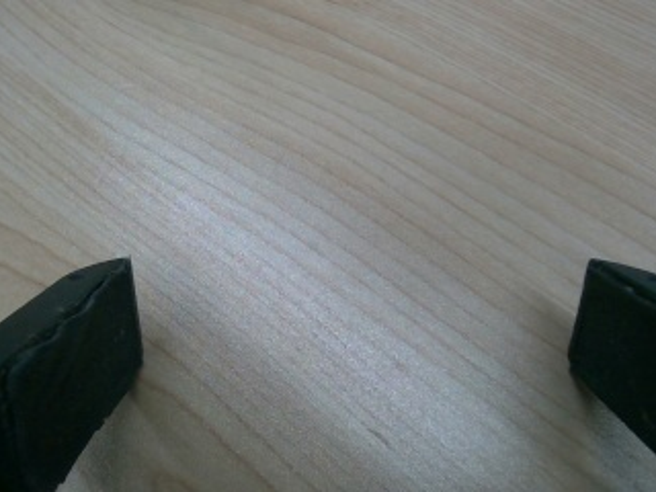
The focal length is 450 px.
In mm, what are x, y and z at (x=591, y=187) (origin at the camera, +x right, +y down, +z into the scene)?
(68, -15, 117)

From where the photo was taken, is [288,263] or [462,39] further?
[462,39]

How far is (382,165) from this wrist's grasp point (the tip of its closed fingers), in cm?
3.0

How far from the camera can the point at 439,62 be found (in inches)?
5.39

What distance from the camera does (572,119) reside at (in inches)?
5.02

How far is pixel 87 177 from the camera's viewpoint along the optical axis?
0.378ft

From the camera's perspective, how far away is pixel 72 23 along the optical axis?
0.142 metres

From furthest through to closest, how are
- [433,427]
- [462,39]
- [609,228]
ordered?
[462,39], [609,228], [433,427]

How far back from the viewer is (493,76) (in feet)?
0.441

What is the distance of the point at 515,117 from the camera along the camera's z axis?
127 mm

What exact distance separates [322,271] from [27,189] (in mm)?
80

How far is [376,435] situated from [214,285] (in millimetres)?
48

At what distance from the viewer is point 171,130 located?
0.403 feet

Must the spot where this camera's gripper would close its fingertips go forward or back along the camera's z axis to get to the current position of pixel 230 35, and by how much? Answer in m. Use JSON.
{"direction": "forward", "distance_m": 0.028}

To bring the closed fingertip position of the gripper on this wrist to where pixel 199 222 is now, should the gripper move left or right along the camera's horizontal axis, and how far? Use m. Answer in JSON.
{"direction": "left", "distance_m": 0.037}

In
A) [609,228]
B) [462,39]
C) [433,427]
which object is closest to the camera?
[433,427]

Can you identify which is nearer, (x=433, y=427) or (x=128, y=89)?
(x=433, y=427)

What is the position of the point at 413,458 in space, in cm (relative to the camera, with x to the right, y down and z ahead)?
(1.7, 4.1, 8.7)

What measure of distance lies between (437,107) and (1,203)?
0.120 m

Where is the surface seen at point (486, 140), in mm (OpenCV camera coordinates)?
(43, -29, 123)

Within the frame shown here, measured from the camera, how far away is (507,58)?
138mm

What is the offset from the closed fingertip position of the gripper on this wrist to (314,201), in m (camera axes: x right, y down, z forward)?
(-0.009, -0.018, 0.001)

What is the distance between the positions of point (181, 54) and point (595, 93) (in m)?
0.125

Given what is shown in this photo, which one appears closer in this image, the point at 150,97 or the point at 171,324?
the point at 171,324

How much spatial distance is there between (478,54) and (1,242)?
144mm

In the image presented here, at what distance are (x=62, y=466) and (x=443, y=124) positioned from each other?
11.5cm

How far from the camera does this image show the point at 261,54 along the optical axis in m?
0.137
